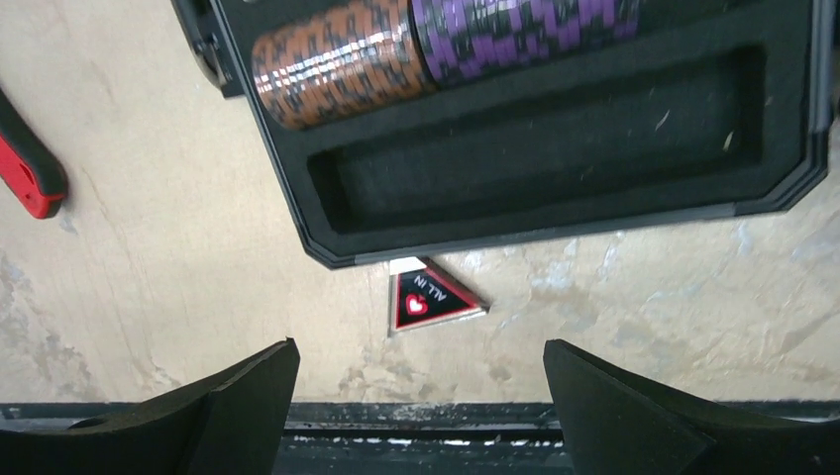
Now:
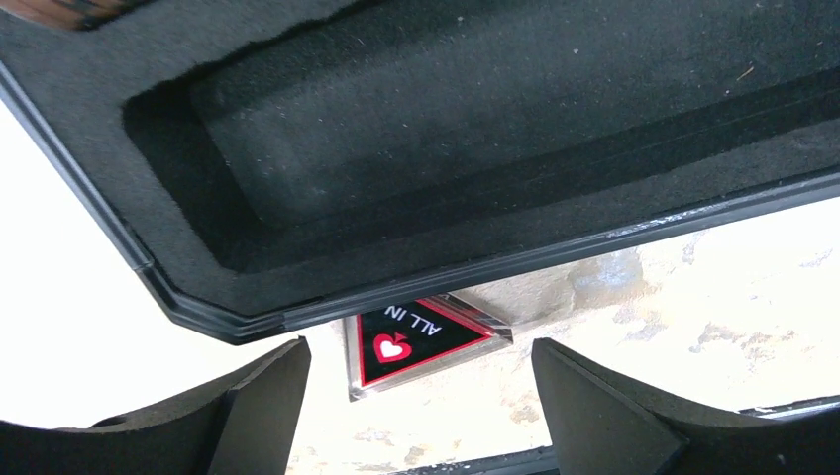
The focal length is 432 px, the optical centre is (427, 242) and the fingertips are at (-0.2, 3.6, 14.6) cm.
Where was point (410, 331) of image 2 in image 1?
[427, 296]
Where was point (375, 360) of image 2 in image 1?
[405, 312]
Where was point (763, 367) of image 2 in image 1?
[665, 368]
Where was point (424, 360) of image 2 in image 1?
[434, 317]
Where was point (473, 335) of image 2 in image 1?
[466, 306]
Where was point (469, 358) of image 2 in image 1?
[463, 322]
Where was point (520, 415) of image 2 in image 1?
[496, 372]
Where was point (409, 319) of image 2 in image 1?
[427, 287]
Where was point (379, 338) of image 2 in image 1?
[409, 297]
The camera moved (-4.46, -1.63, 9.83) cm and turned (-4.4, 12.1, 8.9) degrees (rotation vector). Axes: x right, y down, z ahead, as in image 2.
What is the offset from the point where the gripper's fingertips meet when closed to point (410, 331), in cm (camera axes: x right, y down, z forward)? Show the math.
Match in image 1: (427, 296)
Lens distortion: small
Corrected for the turn = (427, 296) rotated by (4.4, -12.1, -8.9) degrees = (341, 270)
Parallax in x = 341 - 410 = -69 px
Pixels from centre = 341 - 427 = -86 px
Depth = (focal length × move right - pixels from centre × move ahead) / parallax = (432 × (-4.46) - (-86) × 9.83) / (-69) = (-1926.72 - (-845.38)) / (-69) = -1081.34 / (-69) = 15.7 cm
Right of the camera = (x - centre x) × depth / focal length = (410 - 427) × 15.7 / 432 = -0.6 cm
Down from the camera = (y - centre y) × depth / focal length = (331 - 242) × 15.7 / 432 = 3.2 cm
Offset = (right, down, depth) - fingertips = (-0.6, 3.2, 15.7) - (-0.2, 3.6, 14.6) = (-0.4, -0.4, 1.1) cm
Would closing now pinch that exact spot? maybe
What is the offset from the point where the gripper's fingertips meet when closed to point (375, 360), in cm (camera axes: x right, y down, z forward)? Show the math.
Match in image 1: (405, 312)
Lens distortion: small
Corrected for the turn = (405, 312) rotated by (4.4, -12.1, -8.9) degrees = (321, 290)
Parallax in y = 290 - 360 = -70 px
Pixels from centre = 290 - 242 = 48 px
Depth = (focal length × move down - pixels from centre × move ahead) / parallax = (432 × (-1.63) - 48 × 9.83) / (-70) = (-704.16 - 471.84) / (-70) = -1176 / (-70) = 16.8 cm
Right of the camera = (x - centre x) × depth / focal length = (375 - 427) × 16.8 / 432 = -2.0 cm
Down from the camera = (y - centre y) × depth / focal length = (360 - 242) × 16.8 / 432 = 4.6 cm
Offset = (right, down, depth) - fingertips = (-2.0, 4.6, 16.8) - (-0.2, 3.6, 14.6) = (-1.8, 1.0, 2.2) cm
Would closing now pinch that exact spot? no
